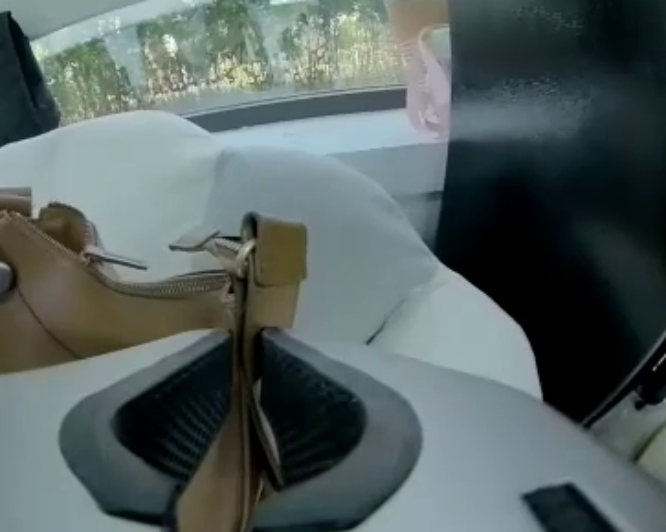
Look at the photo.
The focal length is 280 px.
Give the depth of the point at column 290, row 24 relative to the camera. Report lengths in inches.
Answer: Its depth is about 18.7 in.
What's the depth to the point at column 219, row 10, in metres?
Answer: Roughly 0.407 m from the viewpoint.
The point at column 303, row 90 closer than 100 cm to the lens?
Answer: Yes.
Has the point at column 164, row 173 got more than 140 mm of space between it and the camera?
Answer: Yes.
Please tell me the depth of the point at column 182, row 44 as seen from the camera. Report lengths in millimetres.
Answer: Approximately 449 mm.
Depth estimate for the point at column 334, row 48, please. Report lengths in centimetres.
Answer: I'd say 52.8 cm.
